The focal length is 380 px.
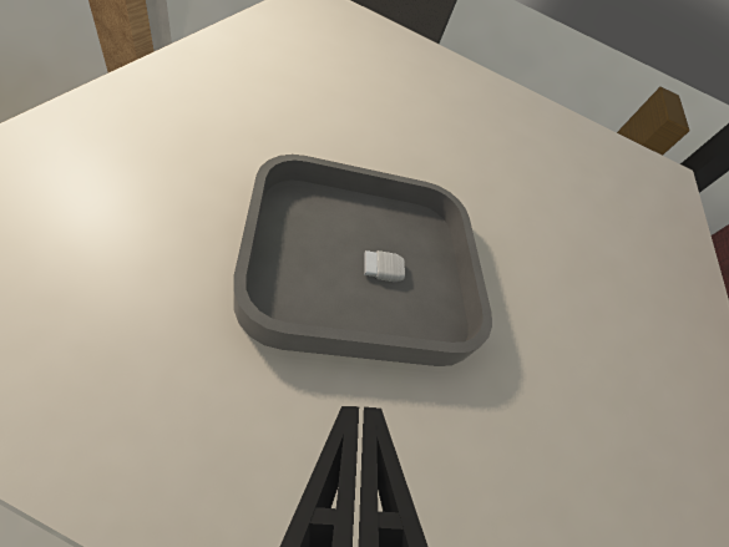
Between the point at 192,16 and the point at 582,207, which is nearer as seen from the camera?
the point at 582,207

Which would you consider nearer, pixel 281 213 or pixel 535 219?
pixel 281 213

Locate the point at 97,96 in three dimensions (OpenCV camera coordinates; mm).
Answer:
(-247, -164, 348)

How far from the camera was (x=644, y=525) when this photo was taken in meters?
0.259

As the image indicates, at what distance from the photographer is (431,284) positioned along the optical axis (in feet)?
1.069

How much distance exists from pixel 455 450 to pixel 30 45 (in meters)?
2.182

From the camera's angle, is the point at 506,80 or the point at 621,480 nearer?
the point at 621,480

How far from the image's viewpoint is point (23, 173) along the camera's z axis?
0.919ft

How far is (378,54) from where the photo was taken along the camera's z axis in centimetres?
55.1

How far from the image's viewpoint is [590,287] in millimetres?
387

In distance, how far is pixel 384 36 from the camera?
23.23 inches

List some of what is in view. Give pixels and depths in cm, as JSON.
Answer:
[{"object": "tray", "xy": [328, 266], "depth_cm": 30.7}, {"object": "plug", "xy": [384, 266], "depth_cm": 31.0}]

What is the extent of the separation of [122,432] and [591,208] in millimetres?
519

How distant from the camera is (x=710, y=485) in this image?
11.52 inches

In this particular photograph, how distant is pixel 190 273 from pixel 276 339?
0.085m

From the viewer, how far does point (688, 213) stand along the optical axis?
533mm

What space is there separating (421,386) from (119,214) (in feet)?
0.855

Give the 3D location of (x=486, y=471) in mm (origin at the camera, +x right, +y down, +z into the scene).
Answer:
(81, 132, 250)
